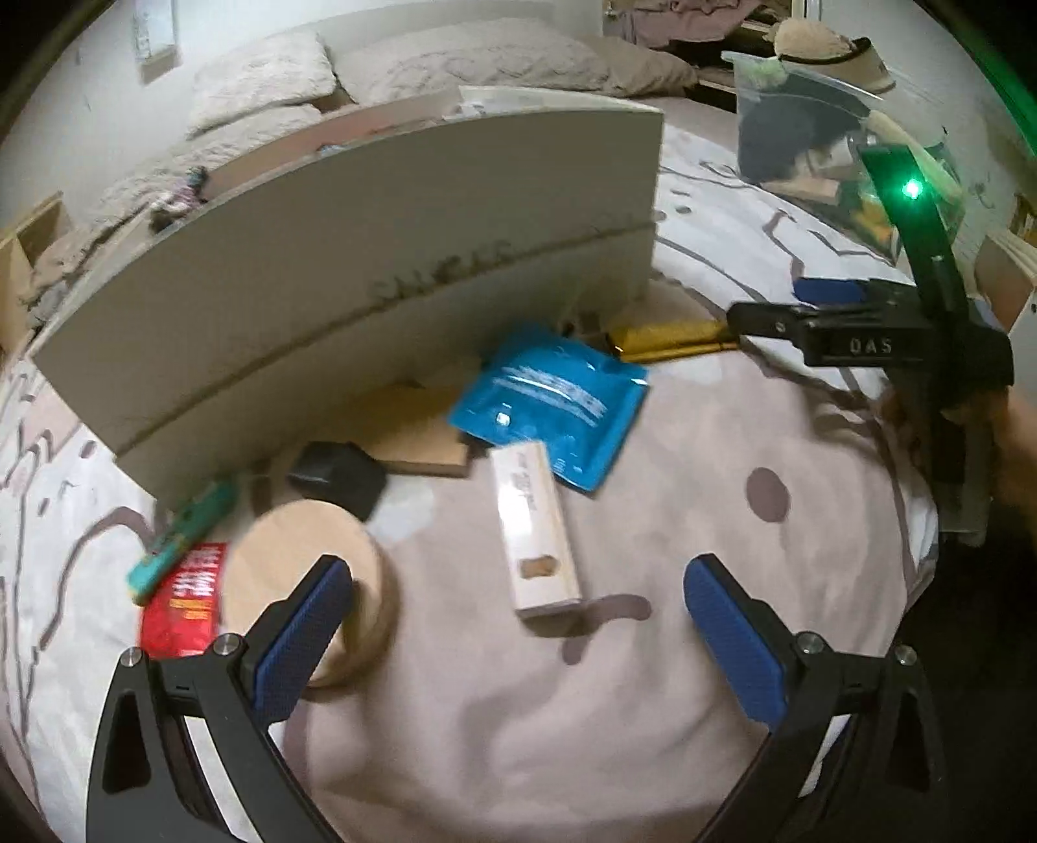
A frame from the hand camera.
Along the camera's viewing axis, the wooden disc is 11.9 centimeters out.
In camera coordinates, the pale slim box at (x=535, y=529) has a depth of 11.7 centimeters.
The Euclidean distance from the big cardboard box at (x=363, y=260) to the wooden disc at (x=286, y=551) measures 11.0 centimeters.
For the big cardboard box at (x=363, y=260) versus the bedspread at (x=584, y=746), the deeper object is the big cardboard box.
